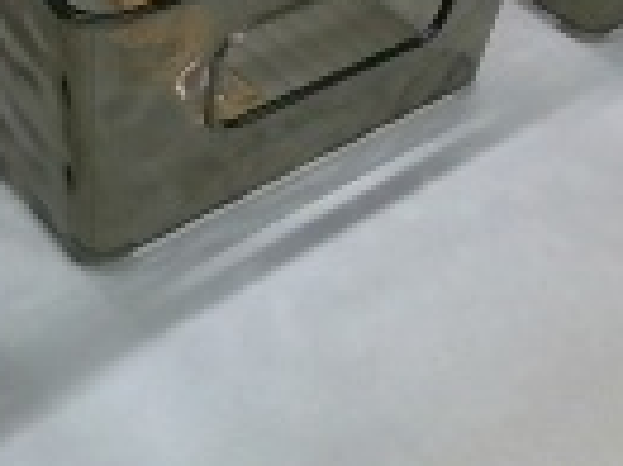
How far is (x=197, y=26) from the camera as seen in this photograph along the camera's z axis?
0.729 feet

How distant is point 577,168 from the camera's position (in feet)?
1.030

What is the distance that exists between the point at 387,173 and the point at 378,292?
0.046 m

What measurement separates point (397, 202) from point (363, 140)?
1.01 inches

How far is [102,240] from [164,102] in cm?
4.1

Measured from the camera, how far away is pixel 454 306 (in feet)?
0.882

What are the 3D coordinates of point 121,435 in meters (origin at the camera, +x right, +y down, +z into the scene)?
(-0.043, 0.045, 0.228)

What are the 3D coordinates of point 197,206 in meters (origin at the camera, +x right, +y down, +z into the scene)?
(-0.030, -0.007, 0.269)

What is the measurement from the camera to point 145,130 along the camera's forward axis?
23.5 cm

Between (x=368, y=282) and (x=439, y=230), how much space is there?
3.0cm

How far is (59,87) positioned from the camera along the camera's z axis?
0.222 m

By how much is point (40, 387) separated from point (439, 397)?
94 mm

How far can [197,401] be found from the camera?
237 mm

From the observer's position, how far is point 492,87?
0.335 meters

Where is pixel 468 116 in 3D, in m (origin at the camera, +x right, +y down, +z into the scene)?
(0.048, -0.036, 0.324)

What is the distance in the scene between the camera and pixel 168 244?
10.56 inches

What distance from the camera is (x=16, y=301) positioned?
24.8 cm
